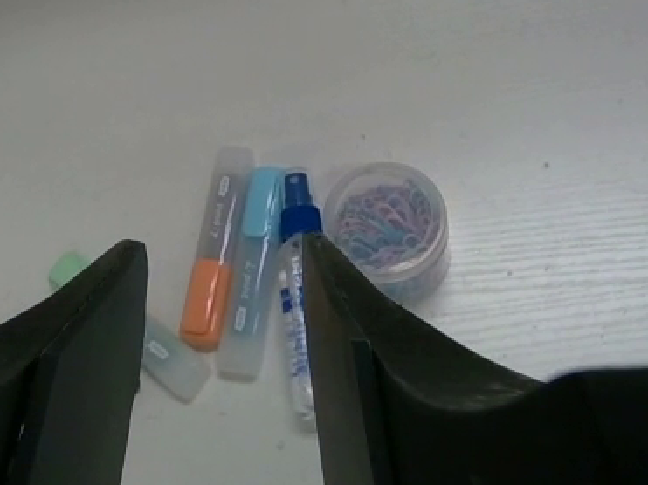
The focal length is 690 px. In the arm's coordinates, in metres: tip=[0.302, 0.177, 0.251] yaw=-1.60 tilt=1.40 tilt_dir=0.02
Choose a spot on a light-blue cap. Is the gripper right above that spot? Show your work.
Light-blue cap: pixel (266, 187)
Spot straight below the gripper: (375, 421)
Error right in the image: about -0.047 m
Error up in the image: about 0.126 m
Image right, in the arm's axes = (cos(yaw), sin(yaw)) = (cos(-1.60), sin(-1.60)) = (-0.029, -1.000)
Image up, in the arm's axes = (-sin(yaw), cos(yaw)) = (1.000, -0.029)
Move = error right * image right + error up * image up = -0.047 * (-0.029, -1.000) + 0.126 * (1.000, -0.029) = (0.127, 0.043) m
Goal = tip + move = (0.302, 0.177) + (0.127, 0.043) = (0.429, 0.220) m
Length of the move = sqrt(0.127^2 + 0.043^2) = 0.134 m
Lined up (within 0.02 m)? 0.134 >= 0.02, so no
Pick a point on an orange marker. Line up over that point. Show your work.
Orange marker: pixel (206, 295)
Spot straight below the gripper: (375, 421)
Error right in the image: about -0.083 m
Error up in the image: about 0.067 m
Image right, in the arm's axes = (cos(yaw), sin(yaw)) = (cos(-1.60), sin(-1.60)) = (-0.029, -1.000)
Image up, in the arm's axes = (-sin(yaw), cos(yaw)) = (1.000, -0.029)
Move = error right * image right + error up * image up = -0.083 * (-0.029, -1.000) + 0.067 * (1.000, -0.029) = (0.069, 0.081) m
Goal = tip + move = (0.302, 0.177) + (0.069, 0.081) = (0.371, 0.258) m
Length of the move = sqrt(0.069^2 + 0.081^2) = 0.106 m
Already lined up (within 0.02 m)? 0.106 >= 0.02, so no
